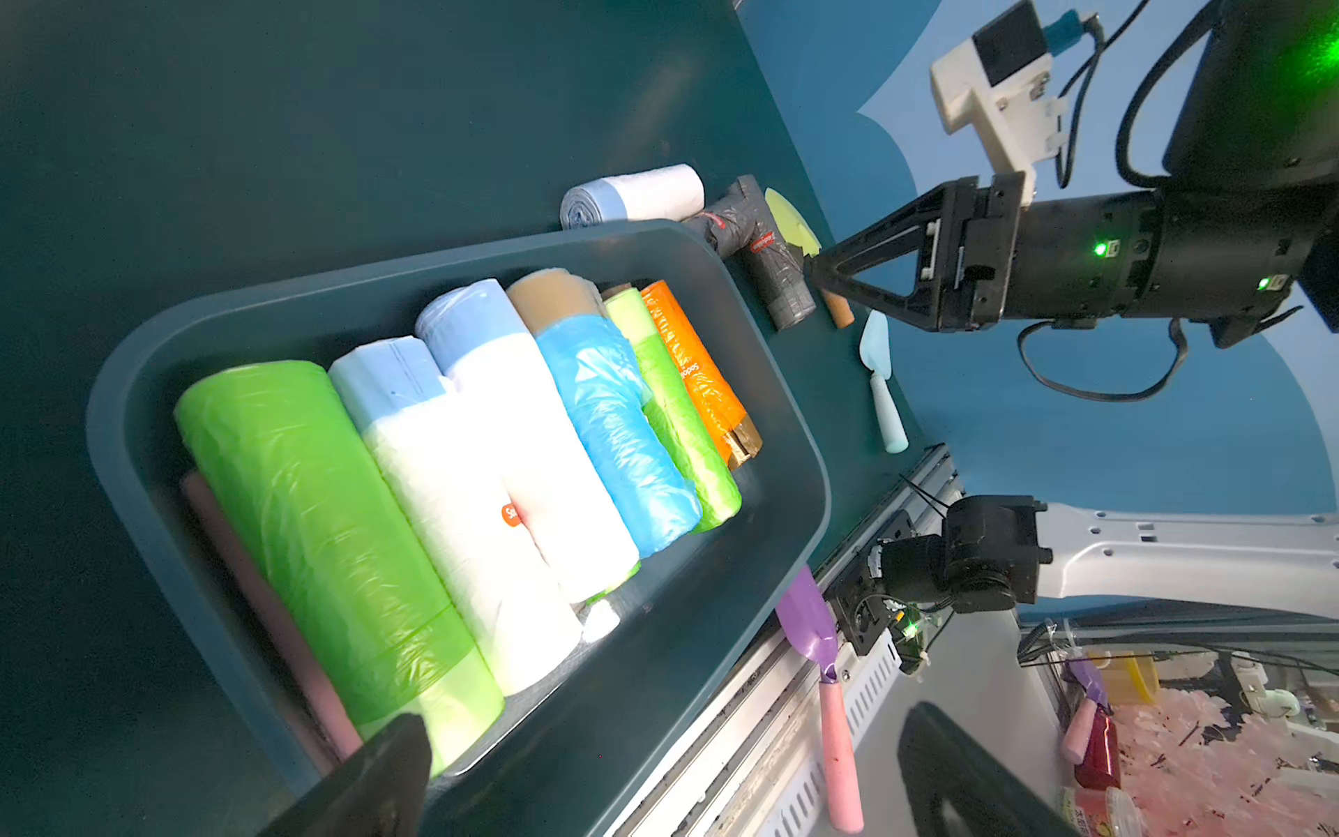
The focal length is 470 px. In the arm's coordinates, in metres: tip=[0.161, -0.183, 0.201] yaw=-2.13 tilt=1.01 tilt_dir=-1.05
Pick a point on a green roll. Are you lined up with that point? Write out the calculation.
Green roll: at (286, 463)
Going straight down, the gripper lands at: (486, 688)
Offset right in the image ≈ -0.076 m
Offset up in the image ≈ 0.066 m
Image right, in the arm's axes = (cos(yaw), sin(yaw)) = (cos(-2.13), sin(-2.13)) = (-0.531, -0.848)
Image up, in the arm's axes = (-sin(yaw), cos(yaw)) = (0.848, -0.531)
Move = offset right × image right + offset up × image up = -0.076 × (-0.531, -0.848) + 0.066 × (0.848, -0.531) = (0.096, 0.029) m
Goal = tip + move = (0.161, -0.183) + (0.096, 0.029) = (0.257, -0.154) m
Distance to move = √(0.096² + 0.029²) = 0.100 m
Lined up (within 0.02 m)? 0.100 ≥ 0.02, so no
